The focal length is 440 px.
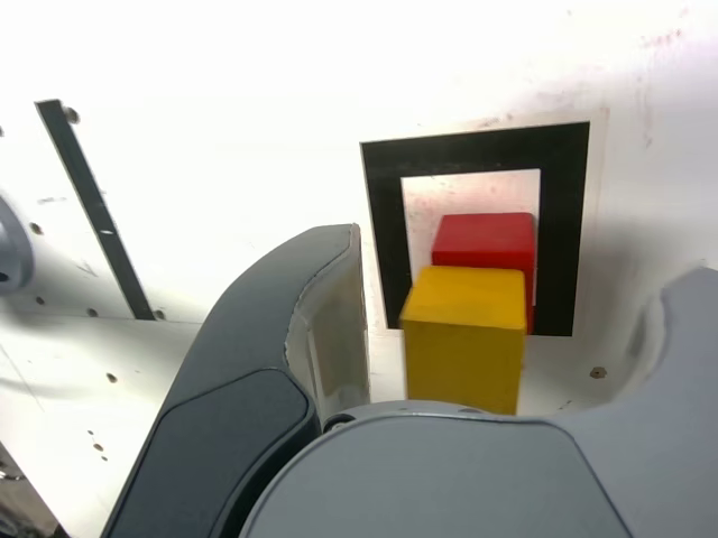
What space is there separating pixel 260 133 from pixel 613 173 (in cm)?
16.2

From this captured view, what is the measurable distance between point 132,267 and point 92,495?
352mm

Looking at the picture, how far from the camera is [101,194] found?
269 mm

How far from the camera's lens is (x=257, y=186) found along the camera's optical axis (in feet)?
0.769

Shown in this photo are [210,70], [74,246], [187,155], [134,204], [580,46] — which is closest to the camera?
[580,46]

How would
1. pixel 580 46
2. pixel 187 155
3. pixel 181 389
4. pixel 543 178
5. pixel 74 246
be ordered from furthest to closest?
pixel 74 246
pixel 187 155
pixel 543 178
pixel 580 46
pixel 181 389

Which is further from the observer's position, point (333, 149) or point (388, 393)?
point (388, 393)

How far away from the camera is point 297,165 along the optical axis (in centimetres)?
22.1

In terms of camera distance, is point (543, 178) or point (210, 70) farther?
point (210, 70)

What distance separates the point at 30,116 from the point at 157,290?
0.126 meters

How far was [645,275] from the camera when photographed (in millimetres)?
197

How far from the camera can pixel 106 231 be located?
0.283 m

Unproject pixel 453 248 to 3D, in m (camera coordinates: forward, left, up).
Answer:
(0.179, -0.040, 0.009)

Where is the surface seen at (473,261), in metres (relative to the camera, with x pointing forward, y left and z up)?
(0.176, -0.048, 0.003)

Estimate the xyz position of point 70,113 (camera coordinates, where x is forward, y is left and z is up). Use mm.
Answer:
(247, 163, 89)

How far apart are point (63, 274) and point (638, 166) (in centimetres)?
35.9

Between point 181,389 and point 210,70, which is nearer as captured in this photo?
point 181,389

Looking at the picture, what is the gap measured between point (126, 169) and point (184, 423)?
0.230m

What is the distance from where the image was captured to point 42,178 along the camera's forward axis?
27.7 cm

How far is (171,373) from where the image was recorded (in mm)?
335

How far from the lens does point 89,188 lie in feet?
0.884

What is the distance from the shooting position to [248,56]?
0.665 feet

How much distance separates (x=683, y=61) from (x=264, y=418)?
0.189m
